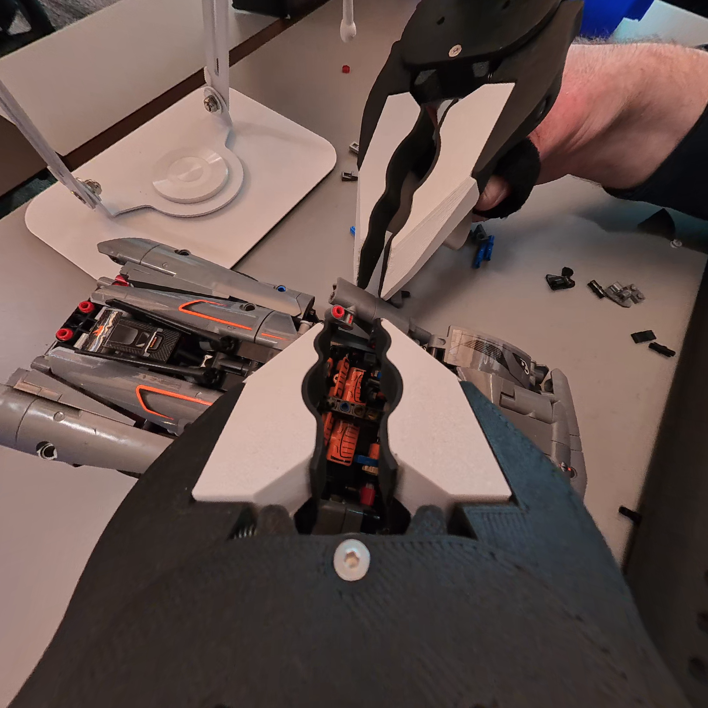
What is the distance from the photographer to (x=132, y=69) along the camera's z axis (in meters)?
0.307

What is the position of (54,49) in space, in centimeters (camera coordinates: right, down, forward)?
(-31.2, -31.8, 31.0)

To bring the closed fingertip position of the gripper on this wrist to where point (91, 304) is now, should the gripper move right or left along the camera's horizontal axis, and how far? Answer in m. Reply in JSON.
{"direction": "left", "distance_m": 0.126}

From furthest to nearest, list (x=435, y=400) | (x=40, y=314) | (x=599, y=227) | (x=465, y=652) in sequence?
(x=599, y=227) > (x=40, y=314) > (x=435, y=400) > (x=465, y=652)

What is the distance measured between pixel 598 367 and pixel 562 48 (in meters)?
0.197

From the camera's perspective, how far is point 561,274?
250 millimetres

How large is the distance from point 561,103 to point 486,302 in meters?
0.121

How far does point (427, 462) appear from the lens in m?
0.069

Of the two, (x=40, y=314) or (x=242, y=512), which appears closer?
(x=242, y=512)

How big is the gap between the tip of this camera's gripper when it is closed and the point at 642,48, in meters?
0.219

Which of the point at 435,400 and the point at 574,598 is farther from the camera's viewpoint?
the point at 435,400

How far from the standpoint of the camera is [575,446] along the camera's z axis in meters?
0.153

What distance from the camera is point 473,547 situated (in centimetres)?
5.1

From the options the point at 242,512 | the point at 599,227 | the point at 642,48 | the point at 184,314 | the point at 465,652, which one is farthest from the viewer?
the point at 599,227

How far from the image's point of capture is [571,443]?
153mm

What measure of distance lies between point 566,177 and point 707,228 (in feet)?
0.449

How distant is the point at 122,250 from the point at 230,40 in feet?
1.142

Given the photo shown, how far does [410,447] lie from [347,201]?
9.81 inches

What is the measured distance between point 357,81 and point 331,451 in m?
0.387

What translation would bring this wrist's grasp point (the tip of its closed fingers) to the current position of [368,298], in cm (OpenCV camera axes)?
(0.7, -1.3, 0.3)

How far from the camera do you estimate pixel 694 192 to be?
0.685ft

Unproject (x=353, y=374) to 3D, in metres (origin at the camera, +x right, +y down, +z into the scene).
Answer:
(0.000, 0.011, 0.155)

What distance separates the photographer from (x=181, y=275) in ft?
0.512

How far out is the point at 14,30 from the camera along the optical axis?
31.45 inches

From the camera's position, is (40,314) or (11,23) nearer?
(40,314)

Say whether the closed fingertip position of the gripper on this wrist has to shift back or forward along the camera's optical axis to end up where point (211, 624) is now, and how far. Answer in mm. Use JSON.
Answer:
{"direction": "back", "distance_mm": 109}

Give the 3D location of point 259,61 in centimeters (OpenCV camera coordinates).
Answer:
(-10.4, -31.9, 32.4)
